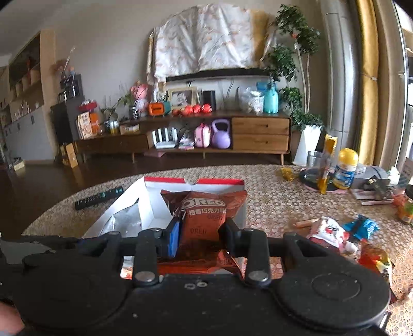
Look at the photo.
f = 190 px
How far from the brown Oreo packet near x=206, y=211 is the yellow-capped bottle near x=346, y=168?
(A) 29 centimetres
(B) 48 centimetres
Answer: (B) 48 centimetres
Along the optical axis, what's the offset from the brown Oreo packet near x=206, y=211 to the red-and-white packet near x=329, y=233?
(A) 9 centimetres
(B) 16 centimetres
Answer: (B) 16 centimetres
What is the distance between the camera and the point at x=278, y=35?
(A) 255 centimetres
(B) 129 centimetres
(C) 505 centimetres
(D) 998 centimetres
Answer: (B) 129 centimetres
